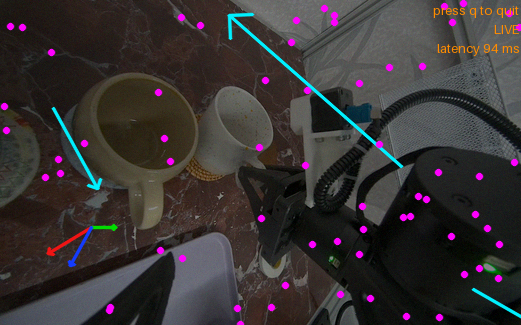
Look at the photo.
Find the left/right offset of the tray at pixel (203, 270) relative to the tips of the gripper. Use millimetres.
left by 81 mm
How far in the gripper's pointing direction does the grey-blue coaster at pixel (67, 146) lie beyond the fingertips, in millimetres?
114 mm
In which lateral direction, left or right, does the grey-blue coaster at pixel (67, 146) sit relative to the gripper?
left
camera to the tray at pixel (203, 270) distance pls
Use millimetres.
267 mm
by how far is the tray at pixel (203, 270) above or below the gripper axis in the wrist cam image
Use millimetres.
down by 165 mm
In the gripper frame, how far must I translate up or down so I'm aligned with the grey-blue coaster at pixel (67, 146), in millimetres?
up by 17 mm
